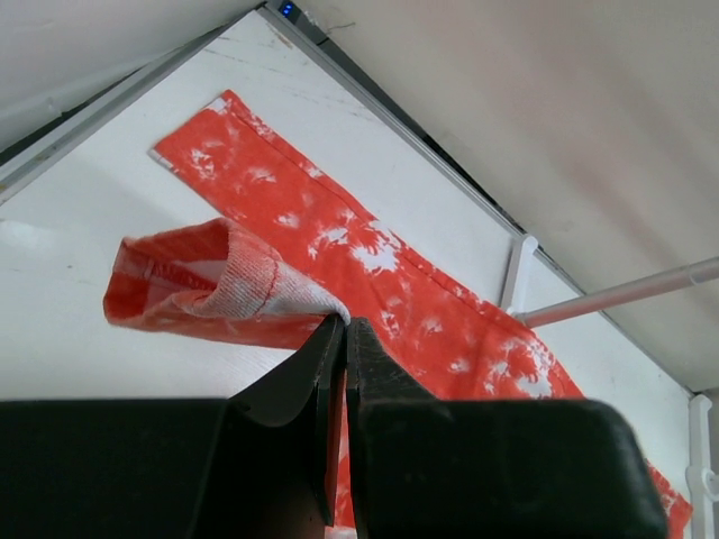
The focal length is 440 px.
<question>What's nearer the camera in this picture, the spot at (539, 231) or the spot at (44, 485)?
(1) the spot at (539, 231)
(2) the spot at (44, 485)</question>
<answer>2</answer>
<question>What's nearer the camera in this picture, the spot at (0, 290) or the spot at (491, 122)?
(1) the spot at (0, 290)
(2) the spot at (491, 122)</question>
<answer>1</answer>
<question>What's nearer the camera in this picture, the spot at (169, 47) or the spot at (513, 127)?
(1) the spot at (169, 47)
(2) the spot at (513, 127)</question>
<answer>1</answer>
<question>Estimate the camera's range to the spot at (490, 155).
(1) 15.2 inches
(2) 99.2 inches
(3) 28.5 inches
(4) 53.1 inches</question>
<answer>3</answer>
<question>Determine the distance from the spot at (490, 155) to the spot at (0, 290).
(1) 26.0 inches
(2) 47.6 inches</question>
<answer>1</answer>
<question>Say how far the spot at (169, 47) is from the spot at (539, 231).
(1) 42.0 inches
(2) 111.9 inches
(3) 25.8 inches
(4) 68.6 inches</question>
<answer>3</answer>
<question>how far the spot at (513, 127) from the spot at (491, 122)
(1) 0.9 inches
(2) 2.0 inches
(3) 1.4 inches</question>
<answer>3</answer>
